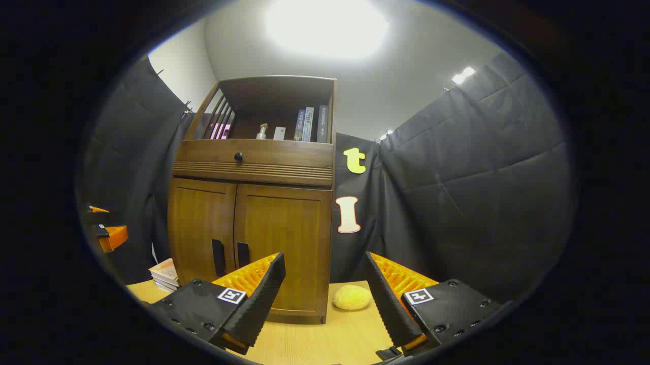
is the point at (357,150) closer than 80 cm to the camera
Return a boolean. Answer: false
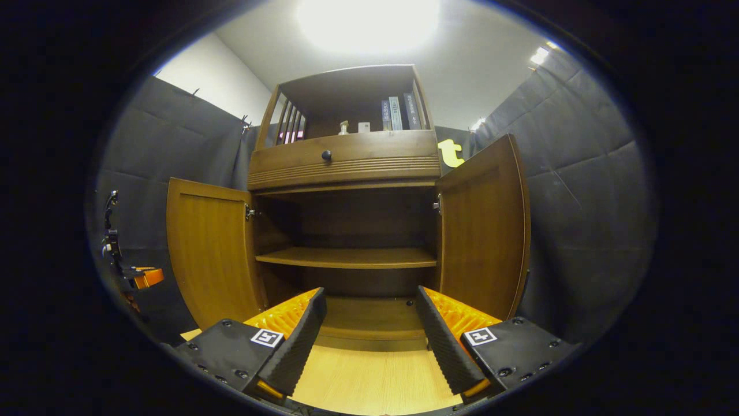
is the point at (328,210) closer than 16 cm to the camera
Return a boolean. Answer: false
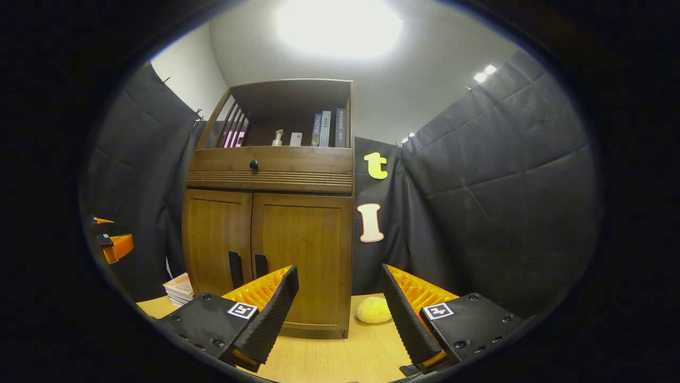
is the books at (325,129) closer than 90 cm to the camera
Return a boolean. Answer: true
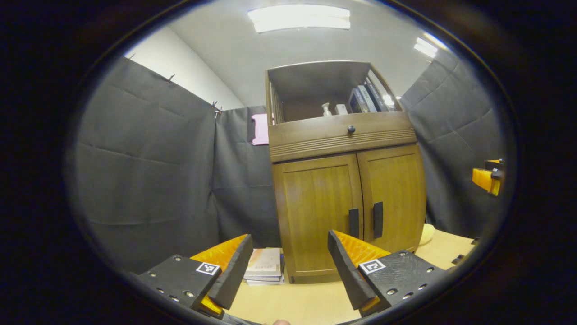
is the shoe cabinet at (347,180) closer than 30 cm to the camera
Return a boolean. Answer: false
